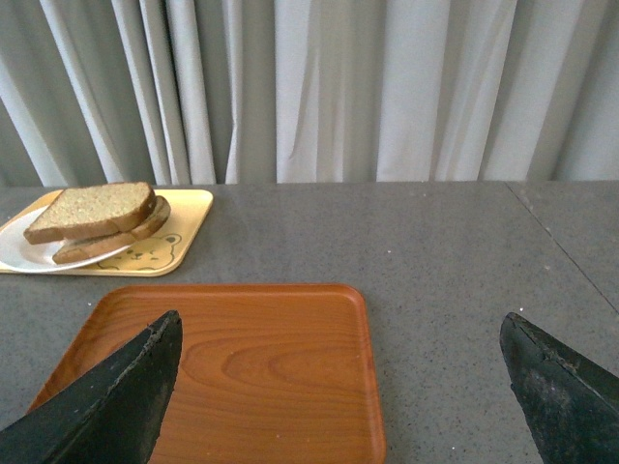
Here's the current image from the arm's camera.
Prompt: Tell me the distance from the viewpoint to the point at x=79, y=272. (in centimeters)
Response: The depth is 50.9 cm.

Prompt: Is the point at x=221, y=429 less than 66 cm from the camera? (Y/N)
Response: Y

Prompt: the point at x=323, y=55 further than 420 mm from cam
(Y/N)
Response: Y

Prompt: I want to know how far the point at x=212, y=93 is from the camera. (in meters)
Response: Roughly 0.634 m from the viewpoint.

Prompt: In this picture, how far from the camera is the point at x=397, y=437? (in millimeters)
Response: Roughly 318 mm.

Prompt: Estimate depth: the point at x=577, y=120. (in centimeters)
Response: 66.8 cm, roughly.

